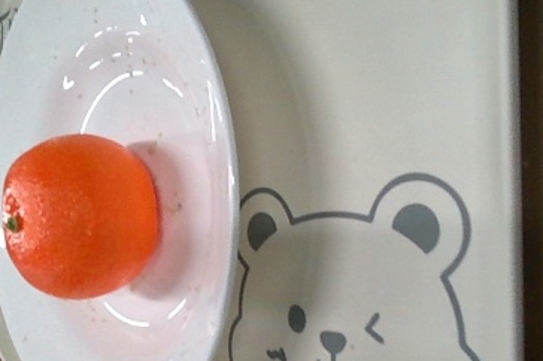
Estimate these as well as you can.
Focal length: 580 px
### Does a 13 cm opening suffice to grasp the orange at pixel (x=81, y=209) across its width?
Yes

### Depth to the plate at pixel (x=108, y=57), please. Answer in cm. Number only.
29.0

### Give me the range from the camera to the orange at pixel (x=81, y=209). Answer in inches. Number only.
9.4

